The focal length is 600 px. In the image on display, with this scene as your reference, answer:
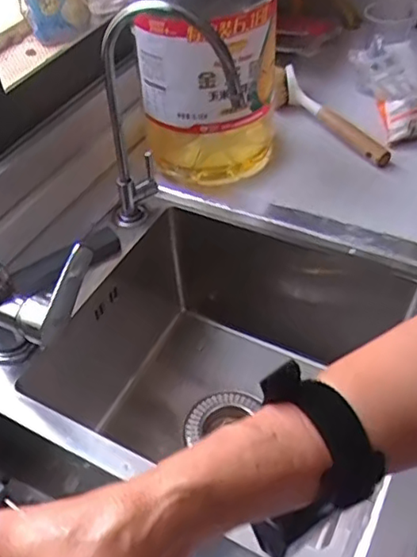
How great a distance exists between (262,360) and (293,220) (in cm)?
22.4

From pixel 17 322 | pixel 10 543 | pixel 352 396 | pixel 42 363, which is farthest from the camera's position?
pixel 42 363

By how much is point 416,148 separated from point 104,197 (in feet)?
1.38

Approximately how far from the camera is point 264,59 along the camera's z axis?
0.70 meters

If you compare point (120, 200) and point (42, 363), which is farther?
point (42, 363)

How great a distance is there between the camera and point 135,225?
0.75 m

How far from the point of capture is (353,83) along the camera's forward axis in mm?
944

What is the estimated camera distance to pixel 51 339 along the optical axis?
0.56m

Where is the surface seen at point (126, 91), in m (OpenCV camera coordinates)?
(-0.109, -0.249, 0.787)

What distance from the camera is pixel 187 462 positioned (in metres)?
0.28

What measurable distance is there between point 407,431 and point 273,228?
17.73 inches

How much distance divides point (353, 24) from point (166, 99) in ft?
1.85

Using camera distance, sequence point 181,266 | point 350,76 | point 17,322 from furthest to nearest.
point 350,76 → point 181,266 → point 17,322

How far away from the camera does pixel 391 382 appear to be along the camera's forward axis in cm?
30.4

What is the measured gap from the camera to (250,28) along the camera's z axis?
0.66m

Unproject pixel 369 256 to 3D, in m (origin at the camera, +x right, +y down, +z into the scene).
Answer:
(0.181, -0.025, 0.693)

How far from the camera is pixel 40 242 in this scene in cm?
79.7

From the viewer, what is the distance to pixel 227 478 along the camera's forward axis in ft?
0.90

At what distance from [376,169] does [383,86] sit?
13.3 centimetres

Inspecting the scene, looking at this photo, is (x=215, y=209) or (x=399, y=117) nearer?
(x=215, y=209)

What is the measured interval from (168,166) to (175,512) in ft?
1.95

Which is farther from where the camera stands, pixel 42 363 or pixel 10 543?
pixel 42 363

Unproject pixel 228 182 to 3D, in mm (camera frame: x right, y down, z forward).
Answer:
(27, -129, 801)
